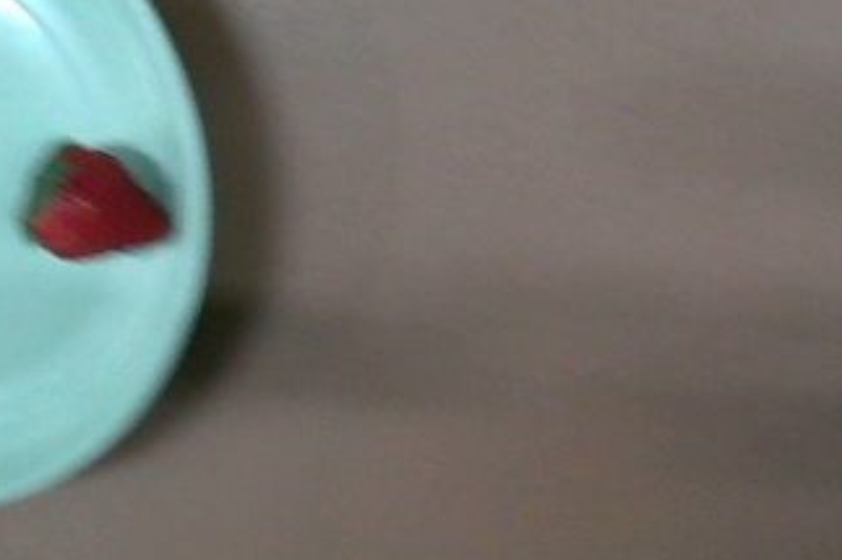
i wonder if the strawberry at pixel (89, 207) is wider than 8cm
no
